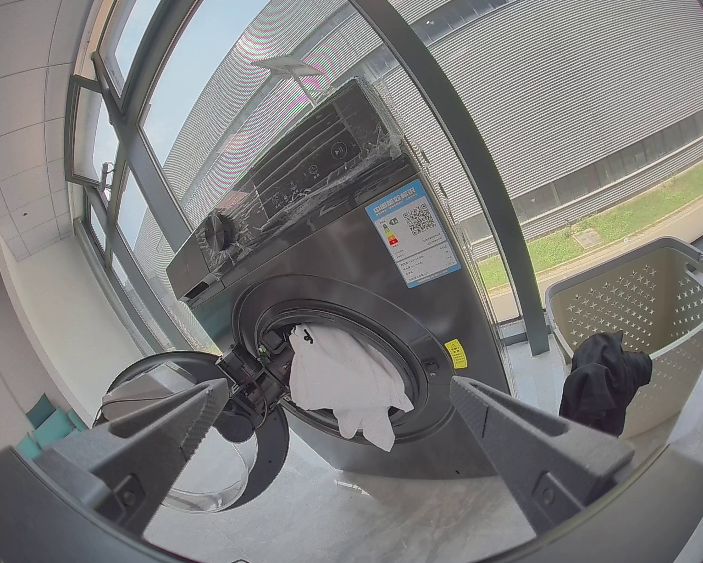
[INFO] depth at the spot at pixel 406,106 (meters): 0.566
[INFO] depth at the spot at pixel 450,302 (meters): 0.282
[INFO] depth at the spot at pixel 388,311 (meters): 0.320
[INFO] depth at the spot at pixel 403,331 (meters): 0.331
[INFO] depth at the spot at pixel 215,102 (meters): 0.820
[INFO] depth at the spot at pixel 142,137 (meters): 1.100
